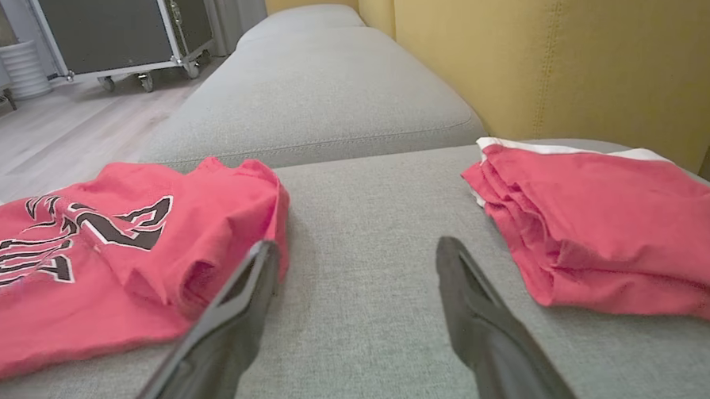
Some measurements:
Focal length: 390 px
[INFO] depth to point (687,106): 21.0 inches
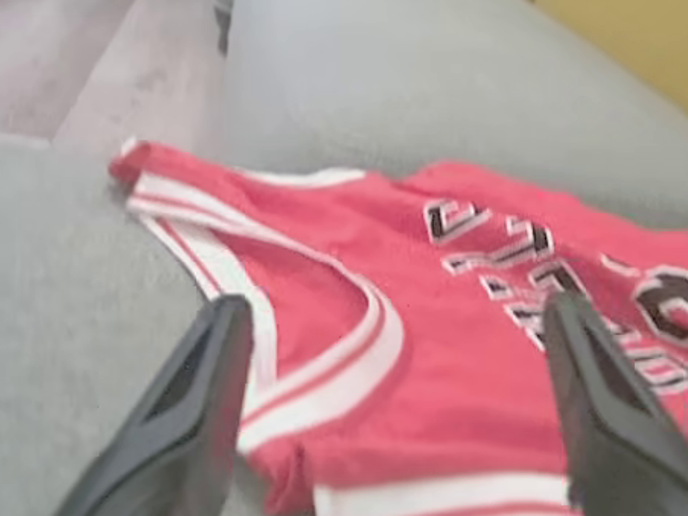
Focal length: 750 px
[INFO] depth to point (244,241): 12.3 inches
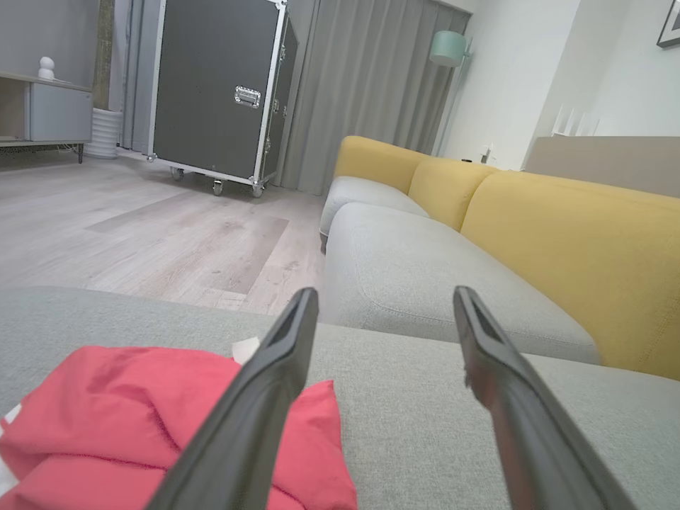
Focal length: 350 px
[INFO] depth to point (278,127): 114.1 inches
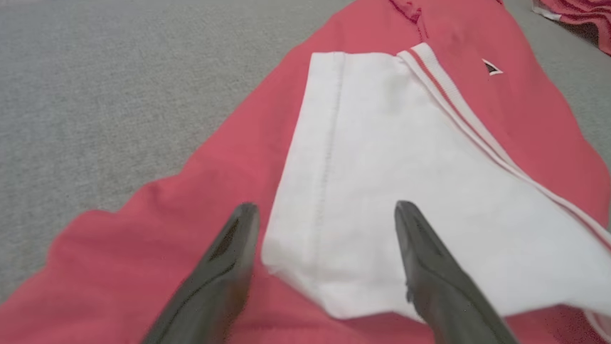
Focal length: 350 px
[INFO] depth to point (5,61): 7.3 inches
